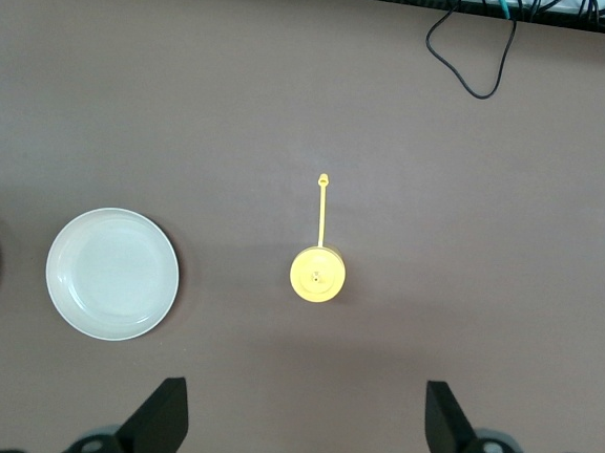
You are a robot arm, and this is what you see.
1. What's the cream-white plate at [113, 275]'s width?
roughly 193 mm
